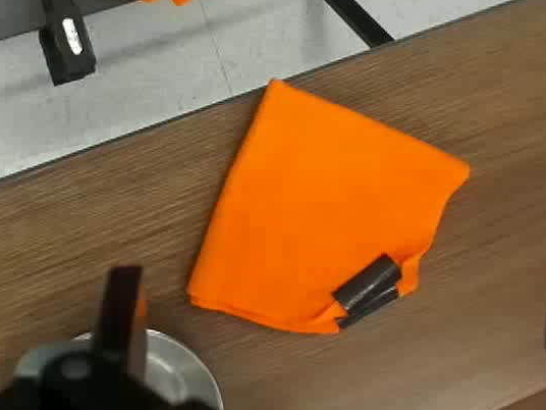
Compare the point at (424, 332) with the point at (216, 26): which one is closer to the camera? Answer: The point at (424, 332).
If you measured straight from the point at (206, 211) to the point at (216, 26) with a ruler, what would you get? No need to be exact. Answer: 29 inches.
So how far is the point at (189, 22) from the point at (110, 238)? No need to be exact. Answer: 29 inches.
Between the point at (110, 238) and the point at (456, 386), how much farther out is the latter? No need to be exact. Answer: 4 inches.
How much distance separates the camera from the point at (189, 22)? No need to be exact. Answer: 45 inches.
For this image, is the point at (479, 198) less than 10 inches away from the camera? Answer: No.
